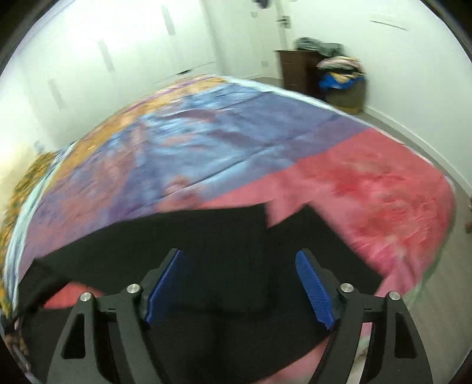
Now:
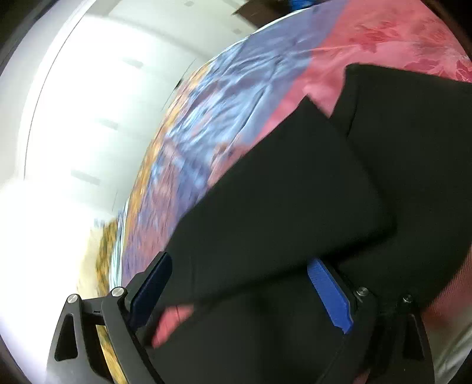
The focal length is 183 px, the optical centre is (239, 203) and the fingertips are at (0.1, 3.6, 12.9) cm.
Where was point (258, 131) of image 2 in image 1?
[218, 196]
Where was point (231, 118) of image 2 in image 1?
[204, 160]
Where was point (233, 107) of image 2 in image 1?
[211, 150]
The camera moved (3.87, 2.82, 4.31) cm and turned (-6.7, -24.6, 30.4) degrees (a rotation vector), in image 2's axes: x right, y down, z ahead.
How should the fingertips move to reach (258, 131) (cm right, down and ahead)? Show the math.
Same point in image 1: (218, 196)
Lens distortion: too large to triangulate
Depth ≈ 18.3 cm
Right of the camera ≈ 2.1 cm
Down from the camera ≈ -7.7 cm
Offset = (right, down, depth) − fingertips = (2.1, -7.7, 18.3) − (0.1, 3.6, 12.9) = (2.0, -11.3, 5.4) cm
Would the fingertips close on that exact spot? no
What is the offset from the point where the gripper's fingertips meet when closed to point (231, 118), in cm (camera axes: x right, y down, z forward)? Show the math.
Same point in image 1: (204, 160)
Lens distortion: small
With the camera's turn undone = (204, 160) rotated by (6.7, 24.6, -30.4) degrees = (257, 142)
Parallax in x = 257 − 231 = 26 px
Pixels from centre = 257 − 239 = 18 px
Depth = (focal length × move right − pixels from centre × move ahead) ÷ parallax = (183 × 3.87 − 18 × 4.31) ÷ 26 = (708.21 − 77.58) ÷ 26 = 630.63 ÷ 26 = 24.3 cm
Right of the camera ≈ -1.0 cm
Down from the camera ≈ -12.3 cm
Offset = (right, down, depth) − fingertips = (-1.0, -12.3, 24.3) − (0.1, 3.6, 12.9) = (-1.1, -15.9, 11.4) cm
Would the fingertips close on that exact spot? no
